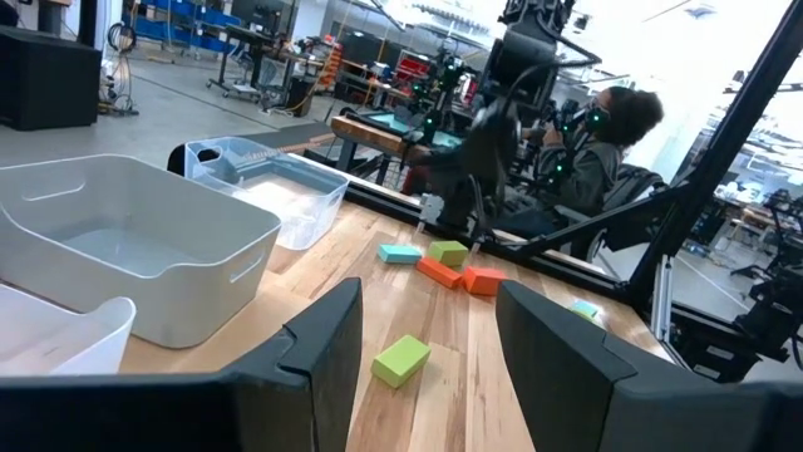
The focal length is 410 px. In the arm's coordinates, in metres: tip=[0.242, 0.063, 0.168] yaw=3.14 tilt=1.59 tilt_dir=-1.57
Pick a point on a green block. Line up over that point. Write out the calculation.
Green block: at (397, 363)
Where the gripper would land: below the picture
Offset right in the picture ≈ 0.037 m
Offset up in the picture ≈ 0.197 m
Picture right, in the arm's axes = (cos(yaw), sin(yaw)) = (cos(3.14), sin(3.14)) = (-1.000, 0.002)
Picture up, in the arm's axes = (-sin(yaw), cos(yaw)) = (-0.002, -1.000)
Move = offset right × picture right + offset up × picture up = 0.037 × (-1.000, 0.002) + 0.197 × (-0.002, -1.000) = (-0.037, -0.197) m
Goal = tip + move = (0.242, 0.063) + (-0.037, -0.197) = (0.205, -0.134) m
Distance to move = √((-0.037)² + (-0.197)²) = 0.200 m
Lined up already (within 0.02 m)? 0.200 ≥ 0.02, so no
